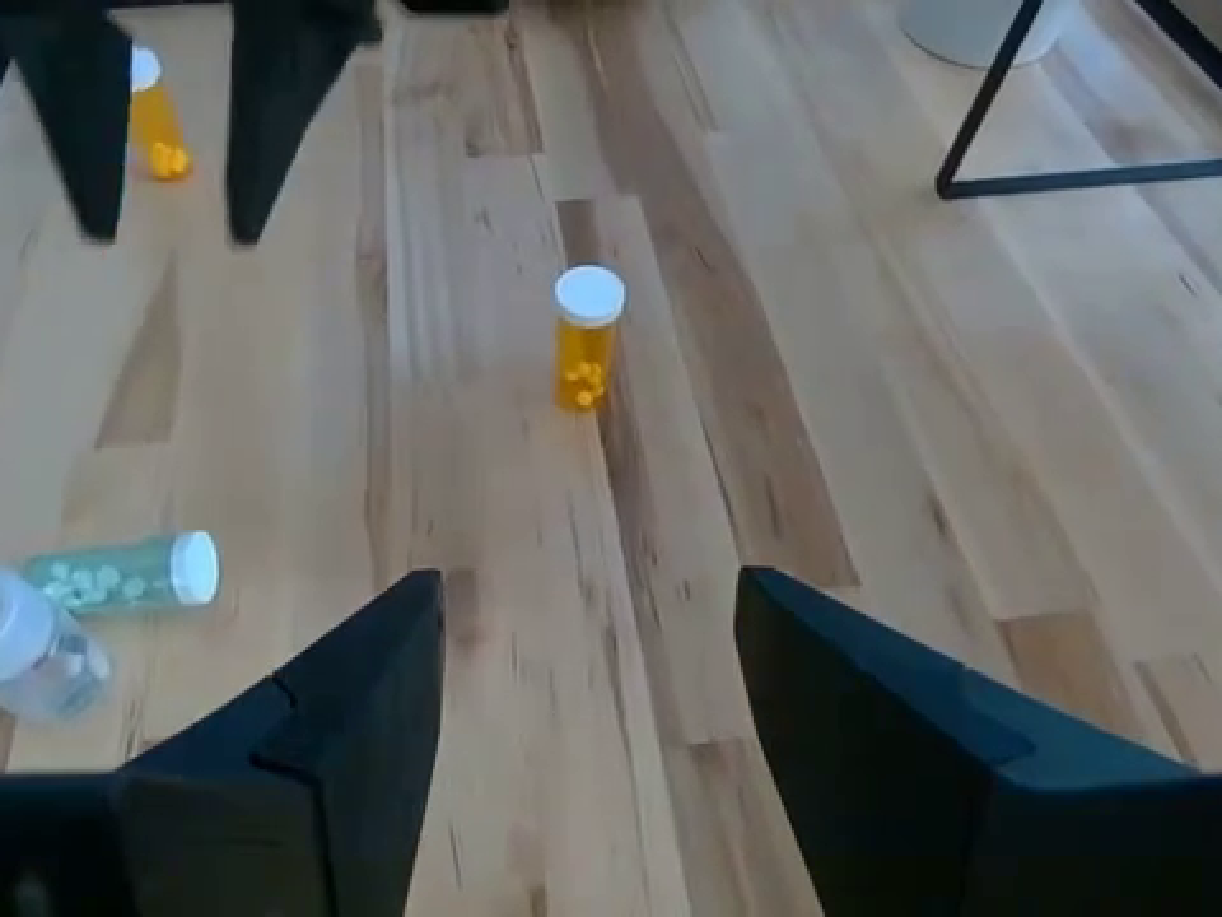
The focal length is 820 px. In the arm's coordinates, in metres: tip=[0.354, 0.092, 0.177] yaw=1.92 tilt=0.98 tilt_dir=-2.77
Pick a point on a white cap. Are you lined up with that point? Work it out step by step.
White cap: pixel (591, 294)
Spot straight below the gripper: (575, 855)
Offset right in the image ~ 0.009 m
Offset up in the image ~ 0.183 m
Image right, in the arm's axes = (cos(yaw), sin(yaw)) = (cos(1.92), sin(1.92)) = (-0.342, 0.940)
Image up, in the arm's axes = (-sin(yaw), cos(yaw)) = (-0.940, -0.342)
Move = offset right * image right + offset up * image up = 0.009 * (-0.342, 0.940) + 0.183 * (-0.940, -0.342) = (-0.175, -0.054) m
New position = tip + move = (0.354, 0.092) + (-0.175, -0.054) = (0.179, 0.038) m
Distance to move = sqrt((-0.175)**2 + (-0.054)**2) = 0.183 m
Lined up (within 0.02 m)? 0.183 >= 0.02, so no
